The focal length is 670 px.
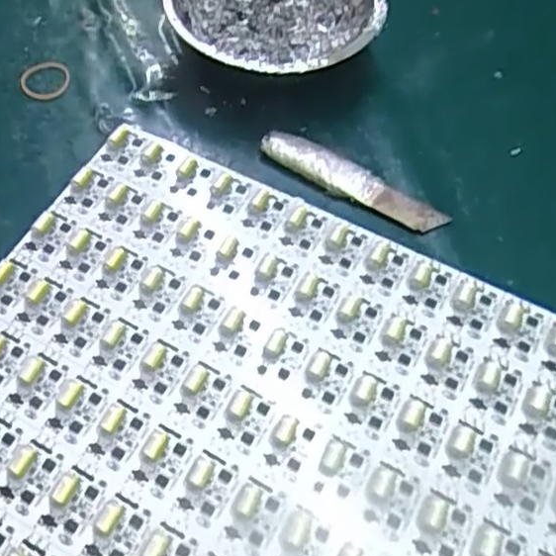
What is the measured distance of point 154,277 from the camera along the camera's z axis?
33.2 cm

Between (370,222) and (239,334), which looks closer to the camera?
(239,334)

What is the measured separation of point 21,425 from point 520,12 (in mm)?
404

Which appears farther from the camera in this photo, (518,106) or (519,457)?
(518,106)

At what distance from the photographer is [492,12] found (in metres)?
0.465

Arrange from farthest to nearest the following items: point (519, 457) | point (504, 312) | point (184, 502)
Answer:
point (504, 312)
point (519, 457)
point (184, 502)

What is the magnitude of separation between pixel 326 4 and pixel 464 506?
30.4 centimetres

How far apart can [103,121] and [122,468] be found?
0.207 metres

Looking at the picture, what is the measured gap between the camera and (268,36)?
1.400 feet

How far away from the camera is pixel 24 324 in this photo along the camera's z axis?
312mm

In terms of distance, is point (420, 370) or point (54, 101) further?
point (54, 101)

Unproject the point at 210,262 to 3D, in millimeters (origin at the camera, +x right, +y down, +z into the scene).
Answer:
(-35, -8, 342)

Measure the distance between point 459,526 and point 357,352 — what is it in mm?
83

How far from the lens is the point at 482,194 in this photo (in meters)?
0.383

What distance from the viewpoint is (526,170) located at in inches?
15.54

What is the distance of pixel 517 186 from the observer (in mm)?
388

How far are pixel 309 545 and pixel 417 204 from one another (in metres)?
0.184

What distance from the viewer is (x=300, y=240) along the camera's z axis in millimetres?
354

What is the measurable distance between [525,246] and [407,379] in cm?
10.3

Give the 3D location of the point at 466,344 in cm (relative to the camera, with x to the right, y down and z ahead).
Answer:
(8.6, 3.1, 33.8)

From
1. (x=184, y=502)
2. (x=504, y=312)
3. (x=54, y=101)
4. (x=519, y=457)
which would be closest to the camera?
(x=184, y=502)

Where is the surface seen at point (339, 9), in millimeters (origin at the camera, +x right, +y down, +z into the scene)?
(37, -168, 429)

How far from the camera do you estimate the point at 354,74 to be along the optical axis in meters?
0.425
